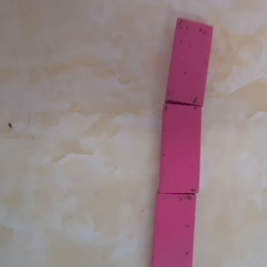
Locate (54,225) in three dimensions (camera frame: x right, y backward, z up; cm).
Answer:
(-5.0, -20.3, -5.9)

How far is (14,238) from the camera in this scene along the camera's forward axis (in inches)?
8.04

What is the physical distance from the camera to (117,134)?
204 millimetres

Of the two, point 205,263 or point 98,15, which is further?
point 98,15

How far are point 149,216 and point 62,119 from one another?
0.090 meters

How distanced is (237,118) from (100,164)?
0.109m

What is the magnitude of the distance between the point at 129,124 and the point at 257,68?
4.40 inches

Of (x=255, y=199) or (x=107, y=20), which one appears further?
(x=107, y=20)

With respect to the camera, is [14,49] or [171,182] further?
[14,49]

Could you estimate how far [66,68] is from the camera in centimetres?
21.3

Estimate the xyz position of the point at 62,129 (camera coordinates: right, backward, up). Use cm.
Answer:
(-4.6, -20.9, 0.2)

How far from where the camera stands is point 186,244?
7.06 inches

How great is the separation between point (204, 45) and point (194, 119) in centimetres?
5.3

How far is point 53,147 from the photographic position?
0.208m

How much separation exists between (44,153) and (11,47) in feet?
0.244

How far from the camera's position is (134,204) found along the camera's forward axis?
0.651 ft

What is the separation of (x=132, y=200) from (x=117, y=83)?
0.270 ft

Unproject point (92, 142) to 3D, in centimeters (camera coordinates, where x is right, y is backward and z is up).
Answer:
(-2.6, -20.6, -0.6)

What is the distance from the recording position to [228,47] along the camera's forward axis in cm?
20.2

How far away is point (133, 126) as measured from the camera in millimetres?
204

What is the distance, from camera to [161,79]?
0.673 ft
